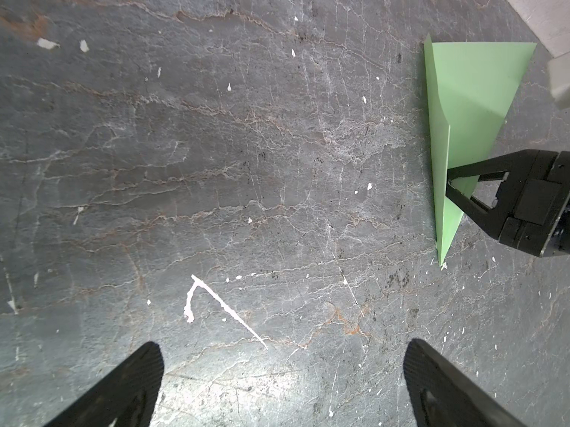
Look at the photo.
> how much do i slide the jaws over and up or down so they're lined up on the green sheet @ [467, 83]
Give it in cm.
18.7 cm to the right and 8.3 cm up, roughly.
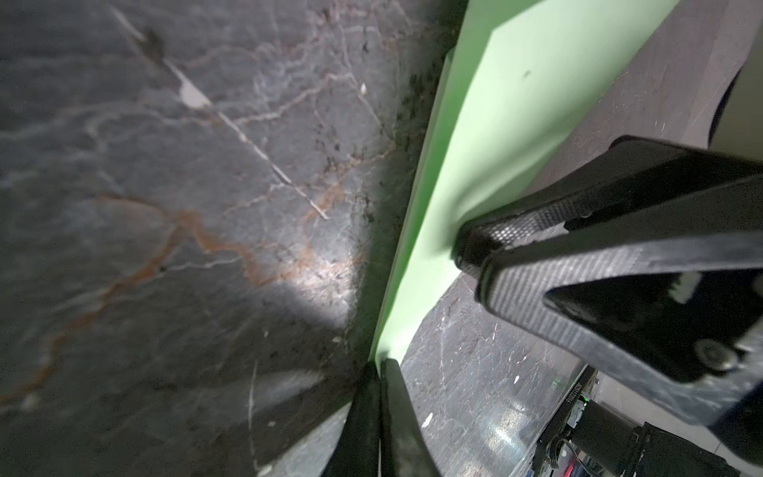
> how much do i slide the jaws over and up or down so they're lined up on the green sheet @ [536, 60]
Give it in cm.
4.4 cm to the right and 9.3 cm up, roughly.
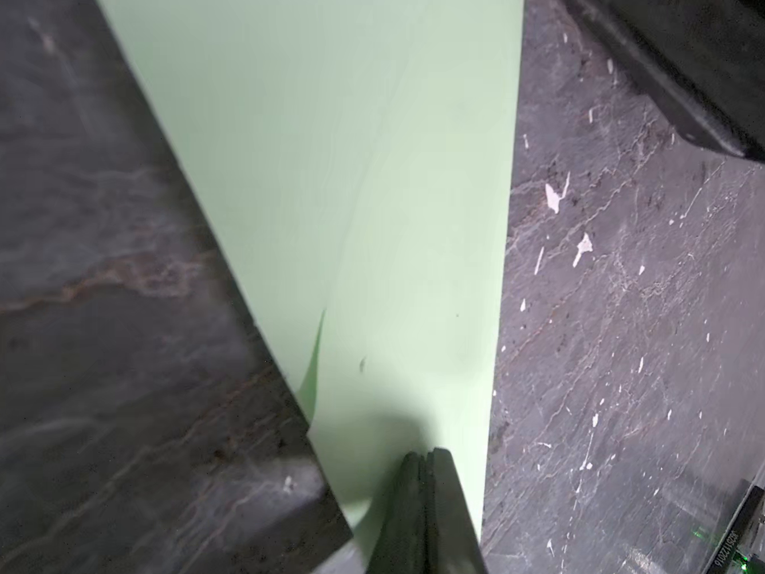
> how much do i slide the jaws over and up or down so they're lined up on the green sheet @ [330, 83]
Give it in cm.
1.6 cm to the left and 8.3 cm up, roughly.
